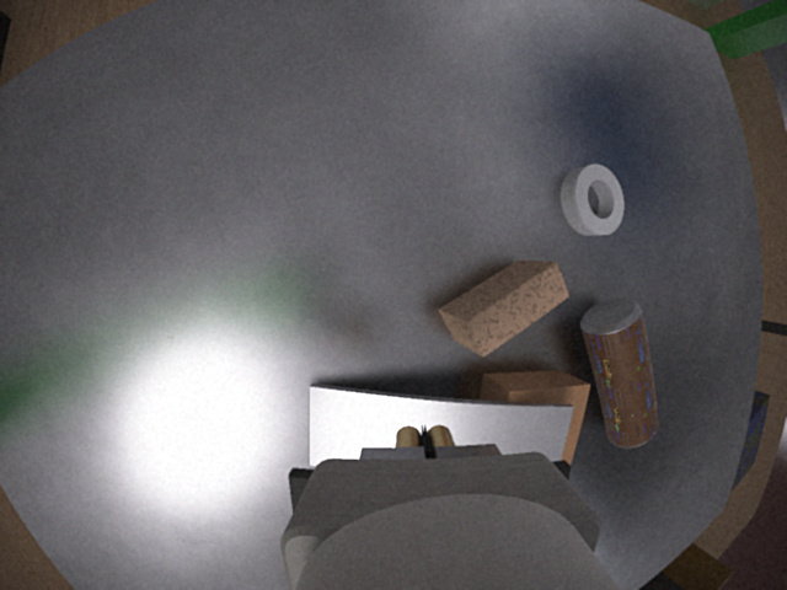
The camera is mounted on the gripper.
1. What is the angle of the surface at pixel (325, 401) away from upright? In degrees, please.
72
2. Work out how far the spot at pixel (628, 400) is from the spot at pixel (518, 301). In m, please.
0.148
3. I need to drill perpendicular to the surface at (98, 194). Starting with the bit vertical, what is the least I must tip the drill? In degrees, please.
0
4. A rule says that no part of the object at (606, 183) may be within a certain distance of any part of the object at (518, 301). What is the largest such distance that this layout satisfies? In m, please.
0.059
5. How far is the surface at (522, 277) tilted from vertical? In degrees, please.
1
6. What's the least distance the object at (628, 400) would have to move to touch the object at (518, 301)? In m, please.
0.050
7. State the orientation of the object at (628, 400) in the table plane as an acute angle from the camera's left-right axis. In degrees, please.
63
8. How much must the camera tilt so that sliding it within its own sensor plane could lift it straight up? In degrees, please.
76
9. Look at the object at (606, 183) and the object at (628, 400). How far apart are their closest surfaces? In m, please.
0.054
